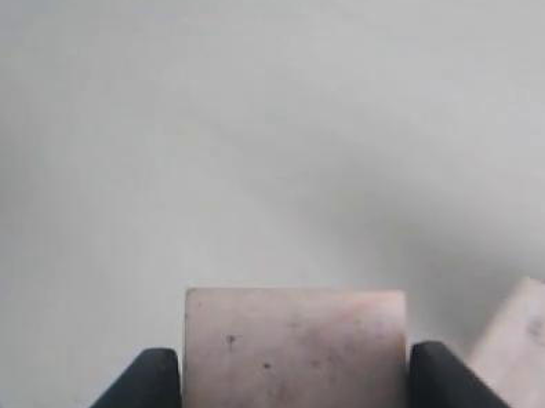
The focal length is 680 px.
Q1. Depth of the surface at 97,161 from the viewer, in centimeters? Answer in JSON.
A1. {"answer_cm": 73}

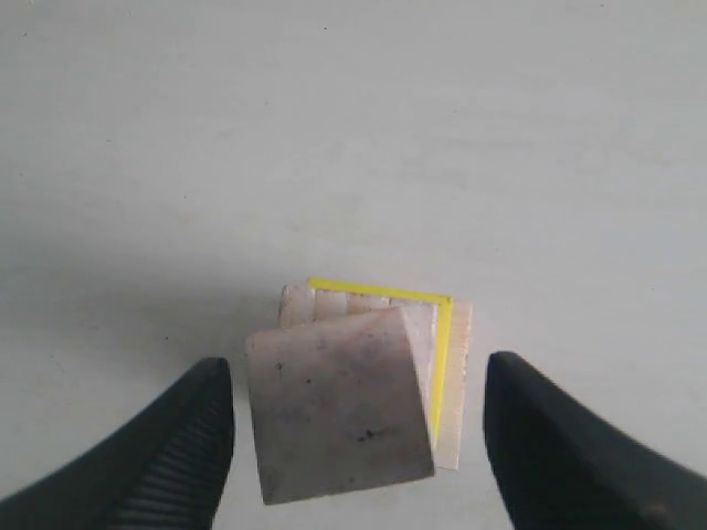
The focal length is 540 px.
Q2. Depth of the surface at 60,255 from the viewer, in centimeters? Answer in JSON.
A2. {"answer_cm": 40}

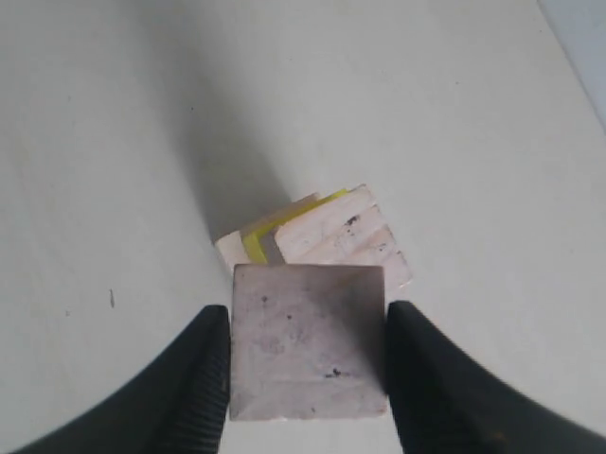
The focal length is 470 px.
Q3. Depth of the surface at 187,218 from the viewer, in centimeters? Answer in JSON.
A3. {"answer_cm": 38}

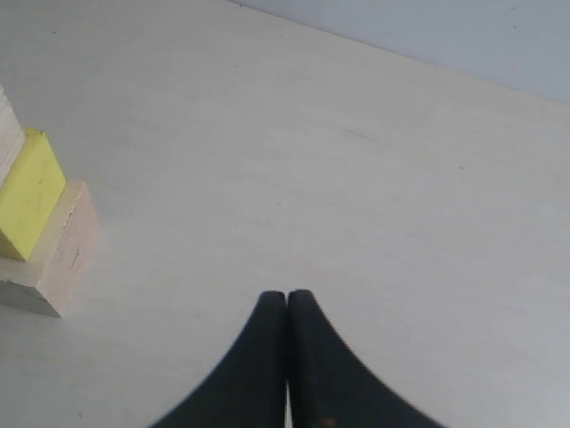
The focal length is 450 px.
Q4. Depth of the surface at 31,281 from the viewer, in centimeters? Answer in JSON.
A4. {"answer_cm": 28}

